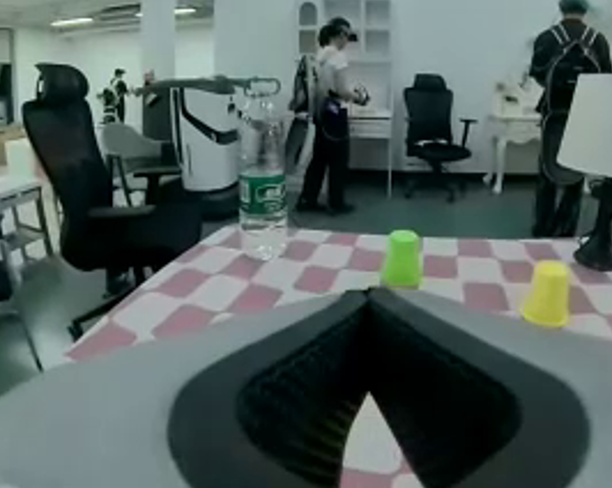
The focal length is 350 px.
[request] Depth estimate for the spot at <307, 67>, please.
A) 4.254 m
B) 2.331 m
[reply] B
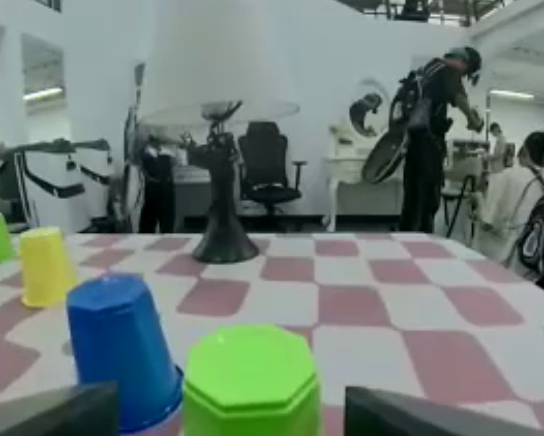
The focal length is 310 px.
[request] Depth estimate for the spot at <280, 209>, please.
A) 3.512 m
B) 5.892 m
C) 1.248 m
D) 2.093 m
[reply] A
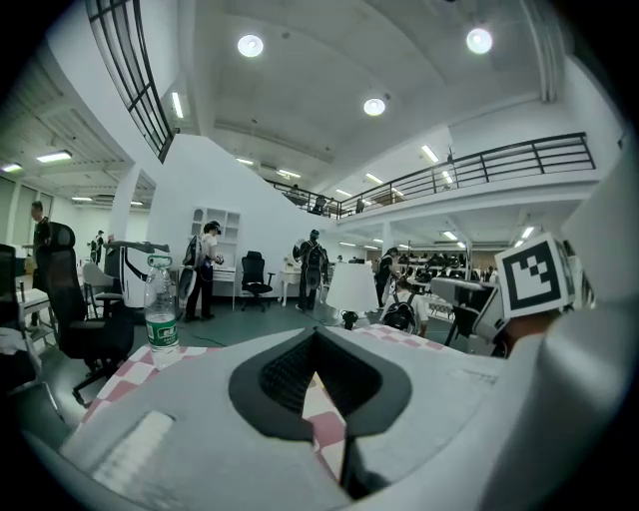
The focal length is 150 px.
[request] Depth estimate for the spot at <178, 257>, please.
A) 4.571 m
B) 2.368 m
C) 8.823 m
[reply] B
